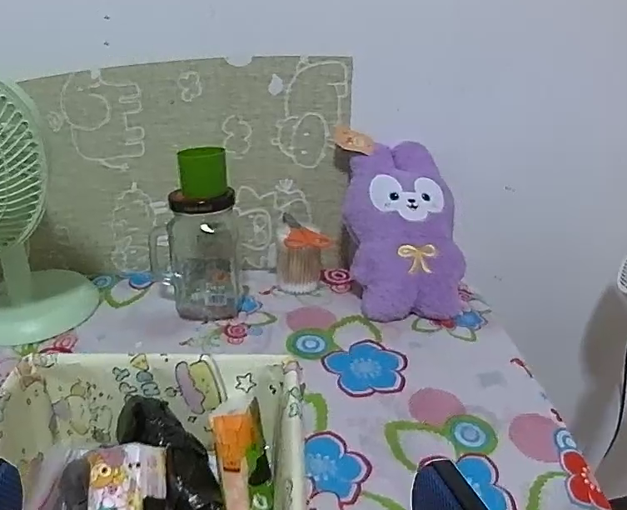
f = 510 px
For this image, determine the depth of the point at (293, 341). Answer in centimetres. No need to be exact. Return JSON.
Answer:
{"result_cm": 53}
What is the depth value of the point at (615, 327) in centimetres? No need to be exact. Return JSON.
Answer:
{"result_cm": 80}
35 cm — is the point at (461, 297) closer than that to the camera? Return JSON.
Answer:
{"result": false}
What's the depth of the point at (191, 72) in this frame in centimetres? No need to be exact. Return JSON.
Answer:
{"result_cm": 59}
